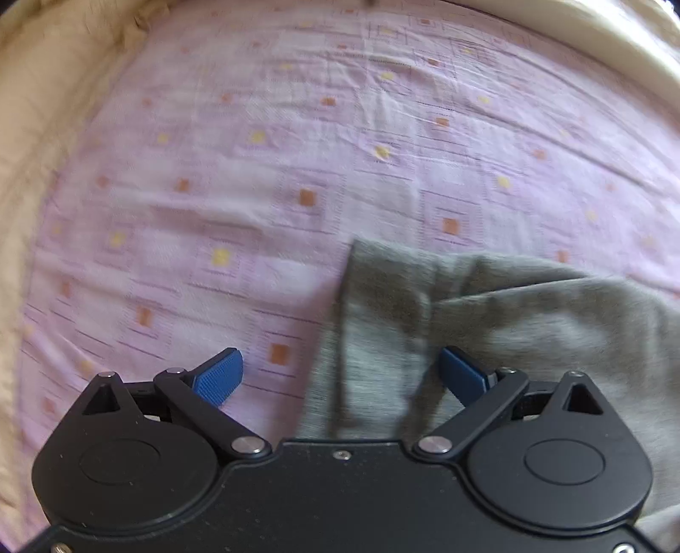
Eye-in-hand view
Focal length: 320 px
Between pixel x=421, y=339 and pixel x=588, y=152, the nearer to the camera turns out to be pixel x=421, y=339.
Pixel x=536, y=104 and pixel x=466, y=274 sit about 0.211 metres from each other.
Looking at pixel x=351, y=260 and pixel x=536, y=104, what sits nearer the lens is pixel x=351, y=260.
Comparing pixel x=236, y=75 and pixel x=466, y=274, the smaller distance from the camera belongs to pixel x=466, y=274.
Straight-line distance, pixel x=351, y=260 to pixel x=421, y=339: 0.053 metres.
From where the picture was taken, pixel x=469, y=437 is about 0.063 metres away.
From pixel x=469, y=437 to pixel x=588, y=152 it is 0.295 metres.
